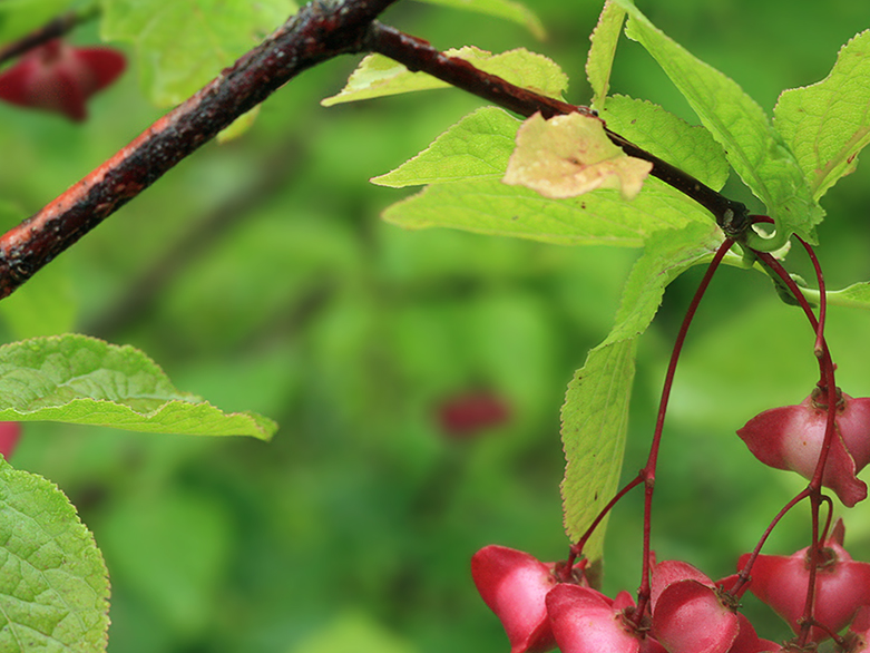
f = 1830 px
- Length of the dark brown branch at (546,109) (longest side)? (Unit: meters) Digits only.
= 0.035
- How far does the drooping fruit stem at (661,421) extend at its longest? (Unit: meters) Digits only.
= 0.035
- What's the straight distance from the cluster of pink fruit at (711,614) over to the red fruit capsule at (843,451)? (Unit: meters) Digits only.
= 0.019
